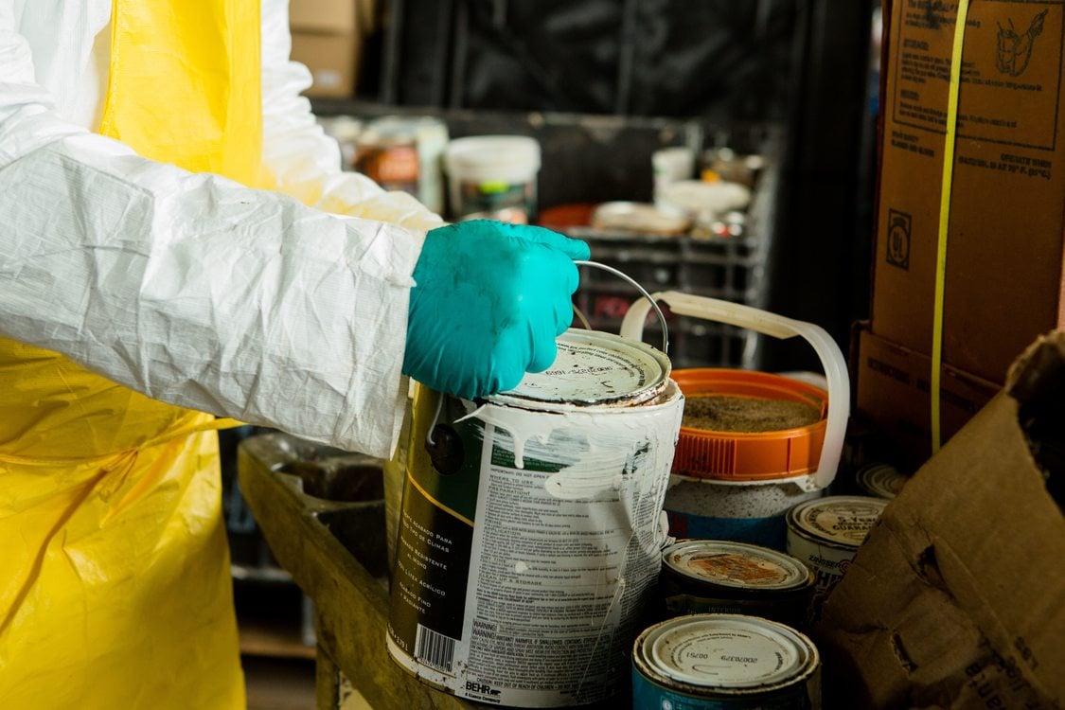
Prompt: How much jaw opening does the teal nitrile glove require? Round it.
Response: 11 cm

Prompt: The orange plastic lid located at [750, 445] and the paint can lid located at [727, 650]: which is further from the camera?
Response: The orange plastic lid

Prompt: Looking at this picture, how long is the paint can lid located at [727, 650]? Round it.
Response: 11 cm

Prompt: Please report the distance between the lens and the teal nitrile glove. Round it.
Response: 105 cm

